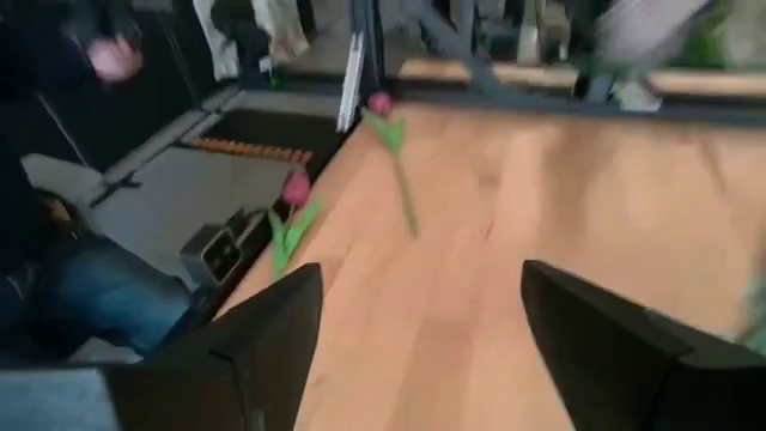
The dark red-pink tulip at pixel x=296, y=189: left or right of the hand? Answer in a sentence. Relative to the end effector, the dark red-pink tulip at pixel x=296, y=189 falls on the left.
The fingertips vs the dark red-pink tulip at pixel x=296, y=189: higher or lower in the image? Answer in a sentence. In the image, the fingertips appear lower than the dark red-pink tulip at pixel x=296, y=189.
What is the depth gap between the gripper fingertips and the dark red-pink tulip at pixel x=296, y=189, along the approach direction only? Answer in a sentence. The gripper's remaining advance to be level with the dark red-pink tulip at pixel x=296, y=189 is 35.7 cm.
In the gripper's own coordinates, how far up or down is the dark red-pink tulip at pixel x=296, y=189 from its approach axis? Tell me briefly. It's 8.3 cm down in the gripper's frame.
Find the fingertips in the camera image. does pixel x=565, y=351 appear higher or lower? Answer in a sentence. In the camera image, pixel x=565, y=351 appears lower than the fingertips.
